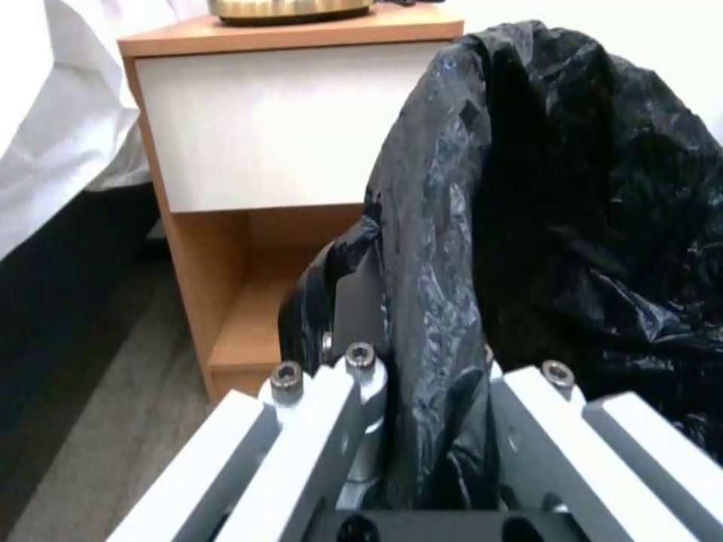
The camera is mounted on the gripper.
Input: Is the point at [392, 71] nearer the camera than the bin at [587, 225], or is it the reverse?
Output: the bin at [587, 225]
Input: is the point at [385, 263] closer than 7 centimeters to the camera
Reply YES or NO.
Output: NO
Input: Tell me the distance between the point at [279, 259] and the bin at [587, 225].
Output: ~69.8 centimeters
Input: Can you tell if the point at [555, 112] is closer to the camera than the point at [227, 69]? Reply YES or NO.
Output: YES
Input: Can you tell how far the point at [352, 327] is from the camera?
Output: ~11.2 centimeters
